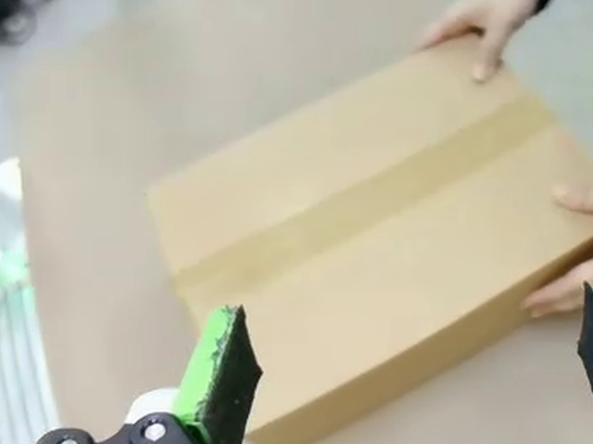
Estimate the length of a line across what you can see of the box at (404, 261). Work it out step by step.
Real size ≈ 26.2 cm
Opposite edges: (321, 98), (456, 363)
Apparent size = √((456 - 321)² + (363 - 98)²) = 297 px
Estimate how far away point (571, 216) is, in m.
0.461
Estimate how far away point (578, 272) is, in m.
0.451
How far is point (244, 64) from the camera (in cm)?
75.5
